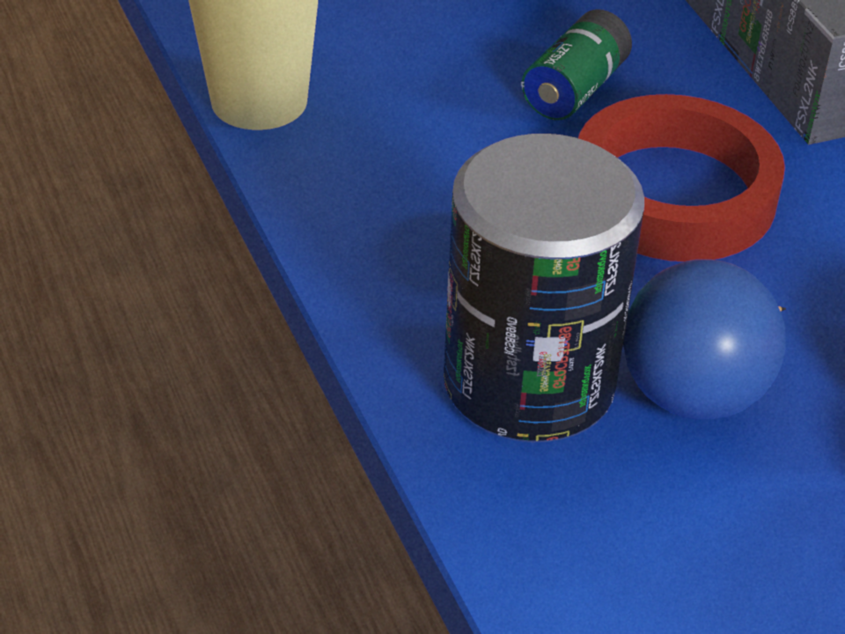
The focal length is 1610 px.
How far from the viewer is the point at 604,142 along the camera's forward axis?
78.8 cm

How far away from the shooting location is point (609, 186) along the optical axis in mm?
620

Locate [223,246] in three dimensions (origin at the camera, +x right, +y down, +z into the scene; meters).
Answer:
(-0.220, -0.077, 1.779)

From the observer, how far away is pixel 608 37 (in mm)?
838

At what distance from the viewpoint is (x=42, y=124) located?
6.338 ft

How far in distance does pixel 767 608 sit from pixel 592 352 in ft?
0.389

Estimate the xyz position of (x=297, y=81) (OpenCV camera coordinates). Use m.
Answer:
(-0.063, -0.118, 0.810)

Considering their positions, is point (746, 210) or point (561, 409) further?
point (746, 210)

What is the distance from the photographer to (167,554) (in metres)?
1.470

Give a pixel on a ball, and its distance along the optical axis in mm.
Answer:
(704,339), 637 mm

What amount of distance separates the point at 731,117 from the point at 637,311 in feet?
0.597

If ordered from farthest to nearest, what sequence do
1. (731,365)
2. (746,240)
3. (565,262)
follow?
(746,240) → (731,365) → (565,262)

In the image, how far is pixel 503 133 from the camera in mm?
825

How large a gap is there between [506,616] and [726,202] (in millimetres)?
246

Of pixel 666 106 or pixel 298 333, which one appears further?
pixel 666 106

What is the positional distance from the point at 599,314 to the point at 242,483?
0.953m

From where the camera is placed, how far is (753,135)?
0.789 meters

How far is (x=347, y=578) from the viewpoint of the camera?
145.6 centimetres
